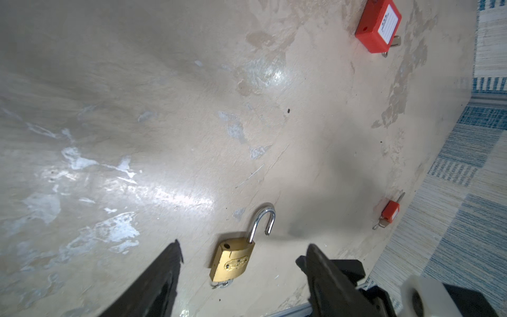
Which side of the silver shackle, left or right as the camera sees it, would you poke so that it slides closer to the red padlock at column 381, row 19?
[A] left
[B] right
[A] left
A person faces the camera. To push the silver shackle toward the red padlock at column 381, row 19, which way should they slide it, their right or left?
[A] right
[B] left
[B] left
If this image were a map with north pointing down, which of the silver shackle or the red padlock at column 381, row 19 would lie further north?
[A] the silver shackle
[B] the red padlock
[A] the silver shackle
